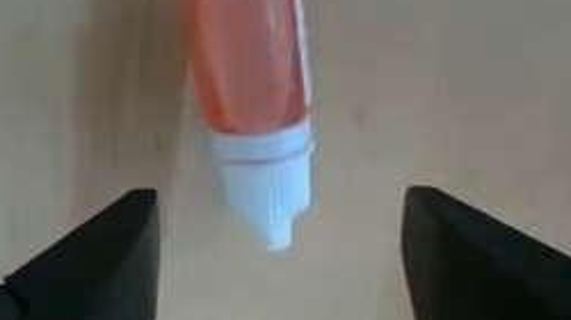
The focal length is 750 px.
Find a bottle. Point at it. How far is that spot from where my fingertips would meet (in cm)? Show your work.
Where the fingertips would meet: at (299, 227), depth ~ 10.9 cm
Bottle: at (247, 21), depth ~ 12.3 cm
Forward = object depth - fingertip depth = 12.3 - 10.9 = 1.4 cm
Right of the fingertips ~ -0.7 cm
Down from the fingertips ~ -3.2 cm
Straight-line distance = sqrt(forward**2 + right**2 + down**2) = sqrt(1.4**2 + (-0.7)**2 + (-3.2)**2) = 3.6 cm
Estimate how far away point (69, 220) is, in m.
0.143
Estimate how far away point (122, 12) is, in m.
0.131
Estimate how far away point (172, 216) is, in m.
0.143
